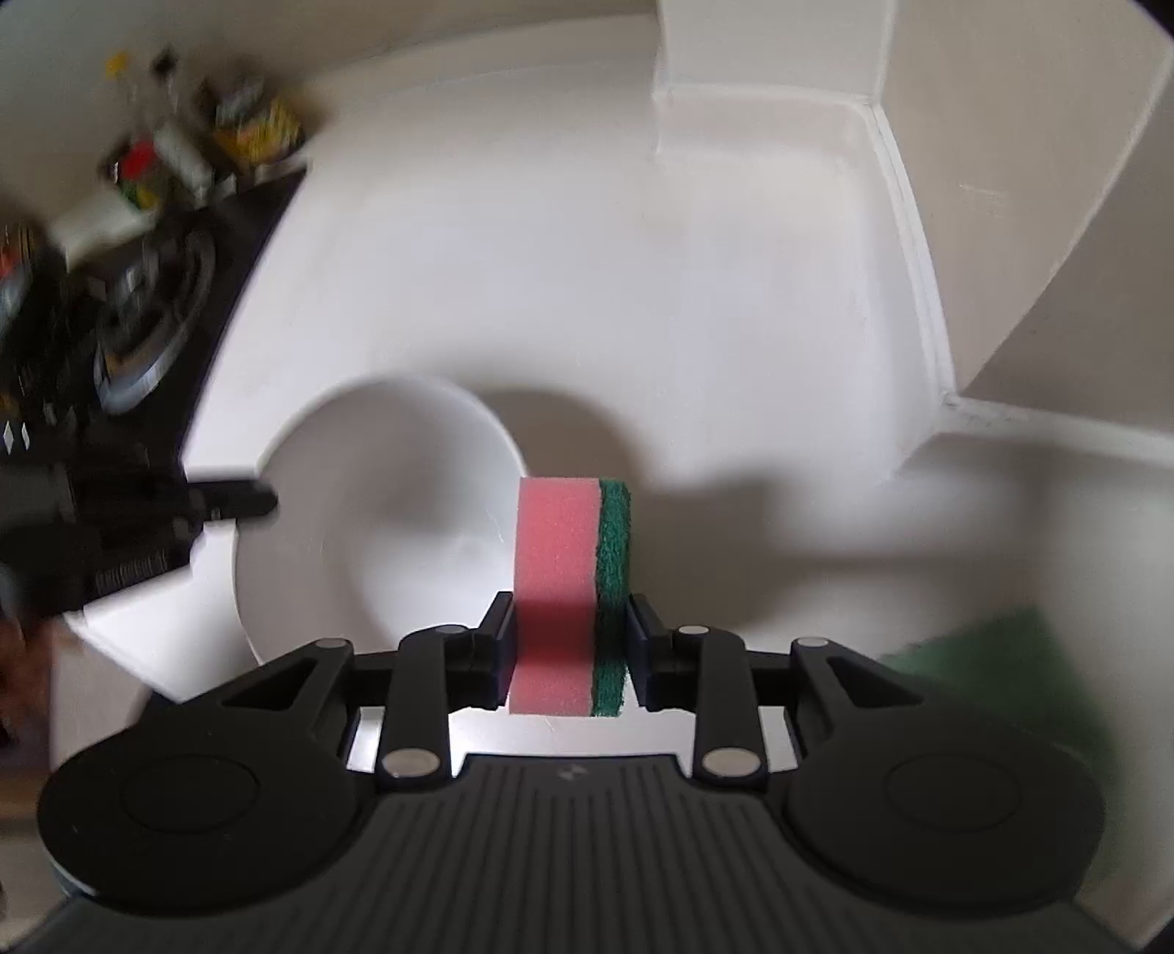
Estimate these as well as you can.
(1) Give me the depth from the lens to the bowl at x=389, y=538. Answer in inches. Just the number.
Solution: 11
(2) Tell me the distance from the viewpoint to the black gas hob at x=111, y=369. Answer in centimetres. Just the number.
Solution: 41
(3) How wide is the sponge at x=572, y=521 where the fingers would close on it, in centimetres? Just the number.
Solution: 3
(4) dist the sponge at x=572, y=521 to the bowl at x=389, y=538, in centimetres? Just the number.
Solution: 18
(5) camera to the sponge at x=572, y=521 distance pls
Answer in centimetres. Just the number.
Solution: 14
